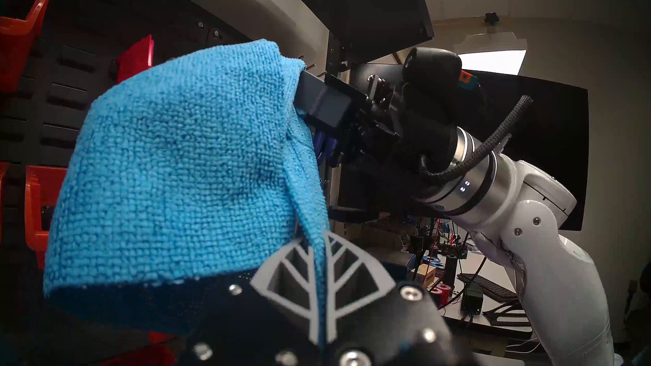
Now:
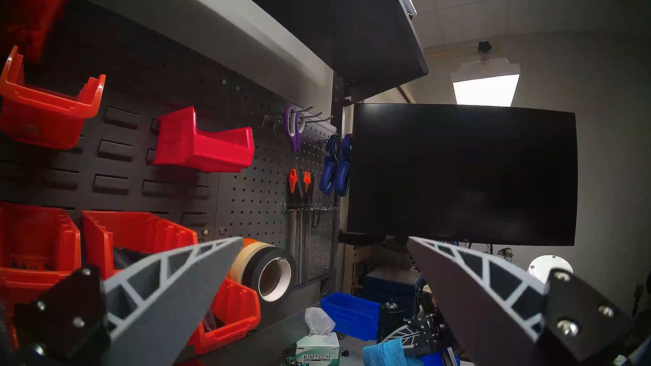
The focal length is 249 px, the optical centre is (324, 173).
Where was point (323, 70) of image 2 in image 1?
[319, 32]
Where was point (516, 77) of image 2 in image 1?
[522, 52]
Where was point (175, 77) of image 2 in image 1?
[142, 15]
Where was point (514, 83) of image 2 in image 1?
[520, 59]
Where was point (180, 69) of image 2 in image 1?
[149, 6]
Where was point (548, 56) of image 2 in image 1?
[551, 42]
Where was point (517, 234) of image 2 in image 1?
hidden
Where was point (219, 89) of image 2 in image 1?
[194, 33]
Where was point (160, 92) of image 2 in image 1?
[124, 31]
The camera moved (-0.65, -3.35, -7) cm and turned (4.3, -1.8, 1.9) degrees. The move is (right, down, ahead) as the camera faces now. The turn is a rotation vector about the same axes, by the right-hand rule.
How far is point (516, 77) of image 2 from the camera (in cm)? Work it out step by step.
Match in image 1: (522, 52)
Lens distortion: too large to triangulate
Depth by eye ≈ 93.1 cm
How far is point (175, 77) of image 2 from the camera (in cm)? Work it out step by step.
Match in image 1: (142, 15)
Lens distortion: too large to triangulate
Depth by eye ≈ 41.0 cm
